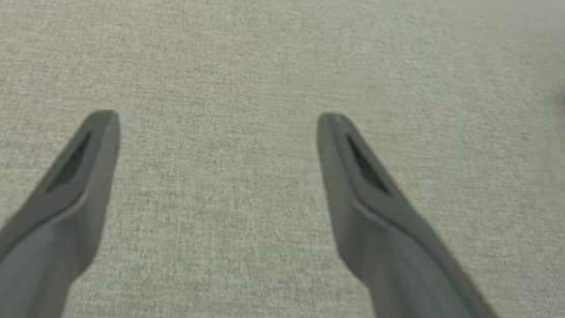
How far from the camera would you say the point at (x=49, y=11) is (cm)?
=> It's roughly 27.1 cm from the lens.
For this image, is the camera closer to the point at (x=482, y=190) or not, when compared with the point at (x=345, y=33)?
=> yes
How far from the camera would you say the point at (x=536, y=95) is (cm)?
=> The camera is 32.6 cm from the point at (x=536, y=95).
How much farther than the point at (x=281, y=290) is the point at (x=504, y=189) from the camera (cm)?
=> That's about 6.5 cm.
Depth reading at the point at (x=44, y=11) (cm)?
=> Close to 27.0 cm.
